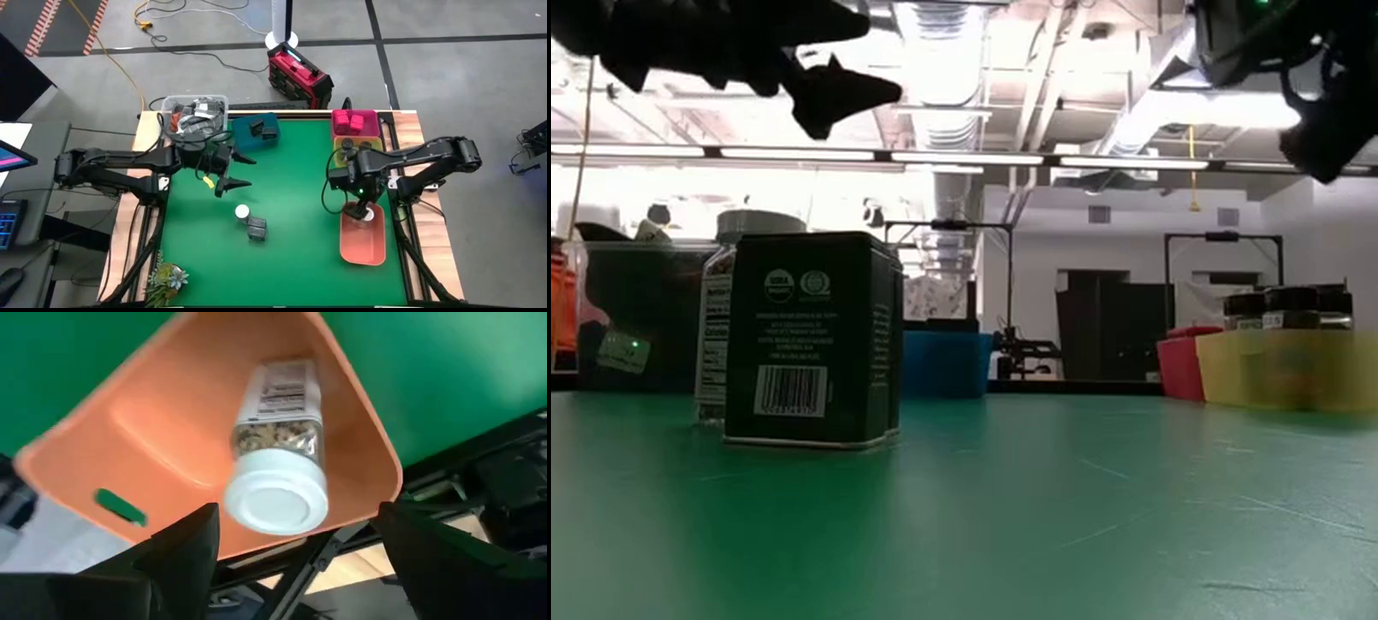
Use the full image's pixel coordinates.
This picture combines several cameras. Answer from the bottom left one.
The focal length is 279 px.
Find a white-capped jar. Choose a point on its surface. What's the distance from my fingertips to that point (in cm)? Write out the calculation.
Where the fingertips would meet: pixel (304, 515), depth ≈ 10.9 cm
White-capped jar: pixel (280, 452), depth ≈ 11.1 cm
Forward = object depth - fingertip depth = 11.1 - 10.9 = 0.2 cm
Right of the fingertips ≈ -1.0 cm
Down from the fingertips ≈ -2.5 cm
Straight-line distance = √(forward² + right² + down²) = √(0.2² + (-1.0)² + (-2.5)²) = 2.7 cm
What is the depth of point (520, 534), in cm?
16.6
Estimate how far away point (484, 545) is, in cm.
7.1
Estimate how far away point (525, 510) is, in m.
0.17
